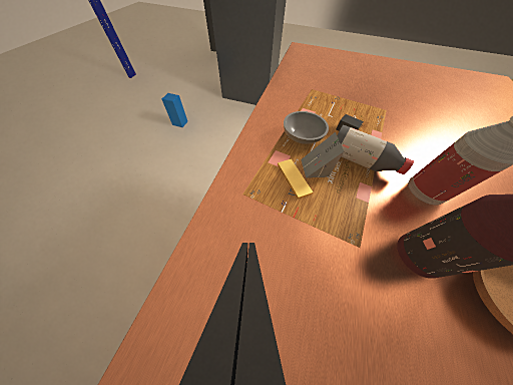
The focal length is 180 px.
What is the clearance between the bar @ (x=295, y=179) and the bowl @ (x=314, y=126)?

1.7 inches

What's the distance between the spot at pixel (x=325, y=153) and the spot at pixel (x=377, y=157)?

3.8 inches

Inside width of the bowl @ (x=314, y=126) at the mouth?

3.5 inches

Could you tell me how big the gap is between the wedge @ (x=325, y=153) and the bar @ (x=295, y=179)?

0.3 inches

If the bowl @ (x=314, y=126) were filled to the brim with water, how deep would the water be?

1.1 inches

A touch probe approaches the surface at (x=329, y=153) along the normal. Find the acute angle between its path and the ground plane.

34 deg

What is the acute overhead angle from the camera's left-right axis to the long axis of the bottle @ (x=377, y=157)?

33 deg

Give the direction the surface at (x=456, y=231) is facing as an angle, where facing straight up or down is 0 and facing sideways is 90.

90 deg

